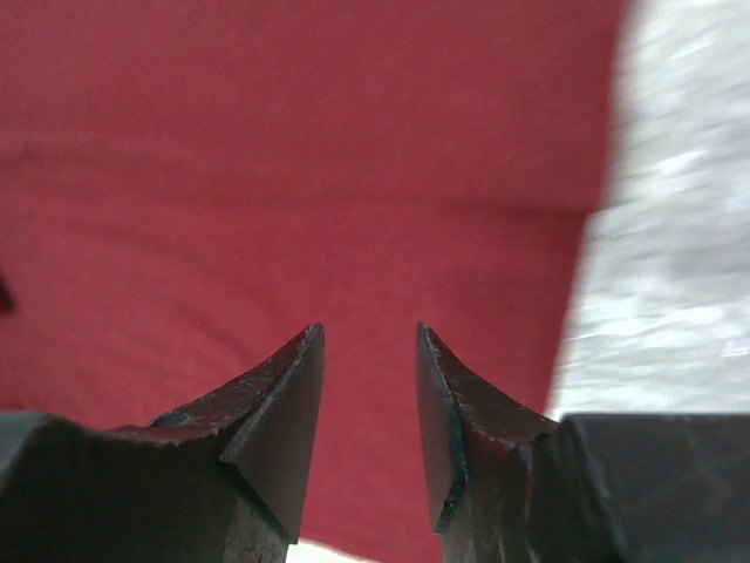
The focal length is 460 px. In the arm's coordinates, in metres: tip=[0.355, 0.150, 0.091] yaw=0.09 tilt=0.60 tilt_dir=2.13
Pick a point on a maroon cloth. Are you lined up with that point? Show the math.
Maroon cloth: at (230, 175)
Spot straight below the gripper: (423, 264)
Gap right in the image ≈ -0.098 m
Gap up in the image ≈ 0.040 m
Image right, in the arm's axes = (cos(yaw), sin(yaw)) = (cos(0.09), sin(0.09)) = (0.996, 0.090)
Image up, in the arm's axes = (-sin(yaw), cos(yaw)) = (-0.090, 0.996)
Move = gap right * image right + gap up * image up = -0.098 * (0.996, 0.090) + 0.040 * (-0.090, 0.996) = (-0.101, 0.031) m
New position = tip + move = (0.355, 0.150) + (-0.101, 0.031) = (0.254, 0.181) m
Length of the move = sqrt((-0.101)^2 + 0.031^2) = 0.106 m
Lined up (within 0.02 m)? 0.106 >= 0.02, so no
